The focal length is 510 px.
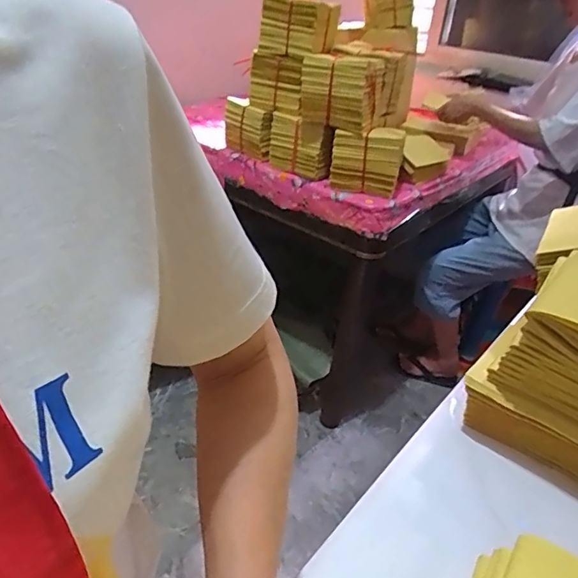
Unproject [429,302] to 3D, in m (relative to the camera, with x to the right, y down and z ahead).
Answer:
(0.481, 0.047, 1.744)

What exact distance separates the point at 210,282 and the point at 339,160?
109.7 cm

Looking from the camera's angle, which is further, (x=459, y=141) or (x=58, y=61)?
(x=459, y=141)

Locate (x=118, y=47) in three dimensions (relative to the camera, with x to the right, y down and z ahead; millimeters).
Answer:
(-66, -93, 197)

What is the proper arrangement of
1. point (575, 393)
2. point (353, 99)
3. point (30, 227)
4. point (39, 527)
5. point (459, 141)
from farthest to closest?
1. point (459, 141)
2. point (353, 99)
3. point (575, 393)
4. point (30, 227)
5. point (39, 527)

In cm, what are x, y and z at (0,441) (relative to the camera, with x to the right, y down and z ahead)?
(-7.6, 4.0, 13.3)

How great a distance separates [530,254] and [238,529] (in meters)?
1.51

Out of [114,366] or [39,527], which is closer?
[39,527]

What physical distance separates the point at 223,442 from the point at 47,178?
0.20 m

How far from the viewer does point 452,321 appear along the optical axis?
5.911 feet

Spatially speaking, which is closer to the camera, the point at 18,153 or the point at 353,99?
the point at 18,153

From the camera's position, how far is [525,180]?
5.557ft

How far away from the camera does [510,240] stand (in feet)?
5.33

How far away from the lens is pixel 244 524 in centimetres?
28.8

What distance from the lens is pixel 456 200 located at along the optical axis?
5.384 feet

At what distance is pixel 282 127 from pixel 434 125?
2.272ft

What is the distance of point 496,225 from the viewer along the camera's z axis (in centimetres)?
171.5

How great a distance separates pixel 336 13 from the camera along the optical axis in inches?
51.76

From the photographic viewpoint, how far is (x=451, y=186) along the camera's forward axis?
5.316ft

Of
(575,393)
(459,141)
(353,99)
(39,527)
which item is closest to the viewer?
(39,527)

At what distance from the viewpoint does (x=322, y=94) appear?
125.9 cm

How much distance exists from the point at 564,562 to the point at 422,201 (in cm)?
113.1

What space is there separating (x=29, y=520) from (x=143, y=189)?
12.2 centimetres
